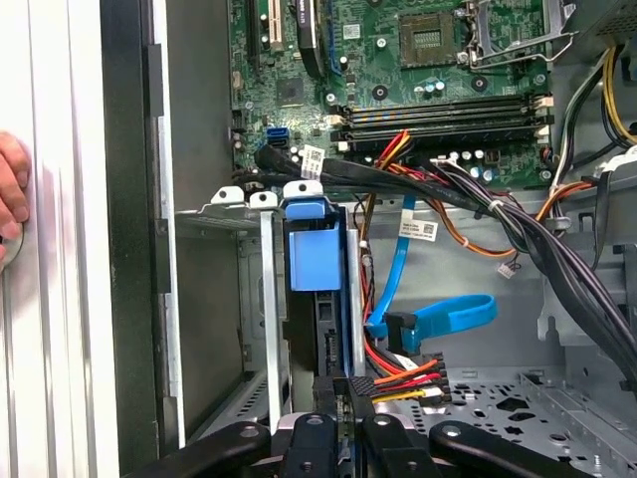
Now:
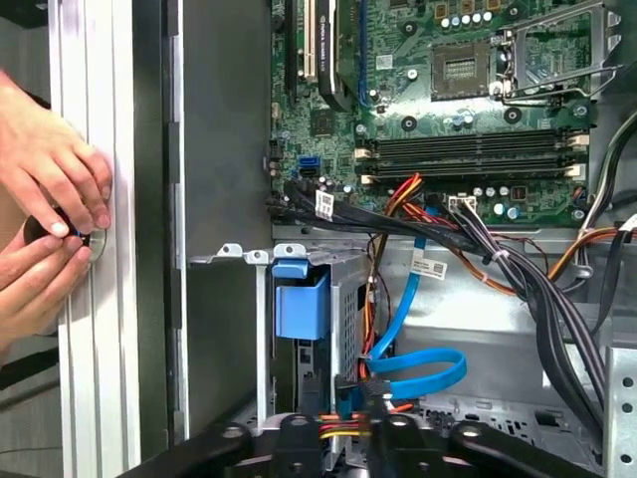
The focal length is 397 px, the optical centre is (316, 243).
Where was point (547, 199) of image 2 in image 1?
[517, 162]
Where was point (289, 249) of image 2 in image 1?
[302, 187]
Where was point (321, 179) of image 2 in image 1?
[293, 150]
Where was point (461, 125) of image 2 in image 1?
[432, 93]
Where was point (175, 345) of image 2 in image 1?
[163, 313]
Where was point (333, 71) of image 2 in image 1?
[314, 24]
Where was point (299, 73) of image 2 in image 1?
[262, 39]
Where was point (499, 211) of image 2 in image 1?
[475, 174]
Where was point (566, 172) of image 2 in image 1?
[537, 131]
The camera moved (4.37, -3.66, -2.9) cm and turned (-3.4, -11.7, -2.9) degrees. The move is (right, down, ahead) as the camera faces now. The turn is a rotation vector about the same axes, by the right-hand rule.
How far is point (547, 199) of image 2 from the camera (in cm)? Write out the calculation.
Same point in image 1: (517, 162)
Lens distortion: small
Corrected for the turn = (517, 162) rotated by (3.4, 11.7, 2.9) degrees = (642, 138)
Parallax in x = 642 - 547 = 95 px
Pixels from centre = 642 - 316 = 326 px
Depth = (focal length × move right - pixels from centre × move ahead) / parallax = (397 × 4.37 - 326 × (-2.9)) / 95 = (1734.89 - (-945.4)) / 95 = 2680.29 / 95 = 28.2 cm
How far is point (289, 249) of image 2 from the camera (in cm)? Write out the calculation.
Same point in image 1: (302, 187)
Lens distortion: small
Corrected for the turn = (302, 187) rotated by (3.4, 11.7, 2.9) degrees = (388, 163)
Parallax in x = 388 - 289 = 99 px
Pixels from centre = 388 - 316 = 72 px
Depth = (focal length × move right - pixels from centre × move ahead) / parallax = (397 × 4.37 - 72 × (-2.9)) / 99 = (1734.89 - (-208.8)) / 99 = 1943.69 / 99 = 19.6 cm
